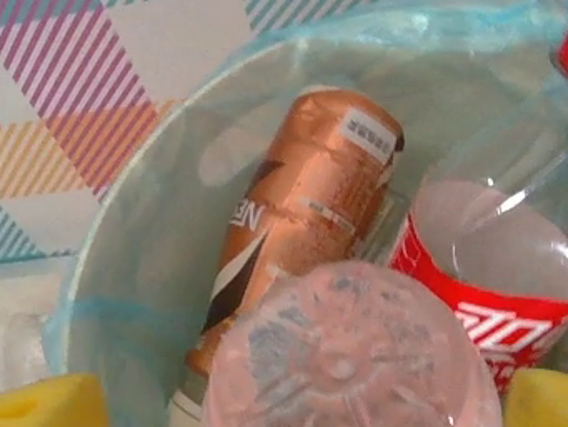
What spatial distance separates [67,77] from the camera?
45.8cm

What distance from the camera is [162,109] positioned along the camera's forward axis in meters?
0.486

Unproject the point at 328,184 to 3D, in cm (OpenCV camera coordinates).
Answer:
(1.9, -1.3, 28.2)

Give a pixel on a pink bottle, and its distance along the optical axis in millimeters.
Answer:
(353, 416), 132 millimeters

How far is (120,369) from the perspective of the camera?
25.3 cm

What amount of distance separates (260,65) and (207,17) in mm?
145

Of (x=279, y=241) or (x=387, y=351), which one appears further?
(x=279, y=241)

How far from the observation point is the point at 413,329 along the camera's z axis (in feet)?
0.468

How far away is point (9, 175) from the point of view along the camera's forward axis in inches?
21.58

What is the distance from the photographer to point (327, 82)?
0.307 metres

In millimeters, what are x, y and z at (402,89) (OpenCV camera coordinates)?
(58, -60, 314)

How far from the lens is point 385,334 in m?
0.142

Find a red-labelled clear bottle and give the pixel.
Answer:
(518, 259)

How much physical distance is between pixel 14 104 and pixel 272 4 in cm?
21.1

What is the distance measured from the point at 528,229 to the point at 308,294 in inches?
3.72

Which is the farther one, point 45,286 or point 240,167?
point 45,286

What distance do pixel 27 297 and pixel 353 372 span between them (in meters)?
0.535

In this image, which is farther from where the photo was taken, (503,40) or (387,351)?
(503,40)

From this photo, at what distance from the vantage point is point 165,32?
0.426 meters
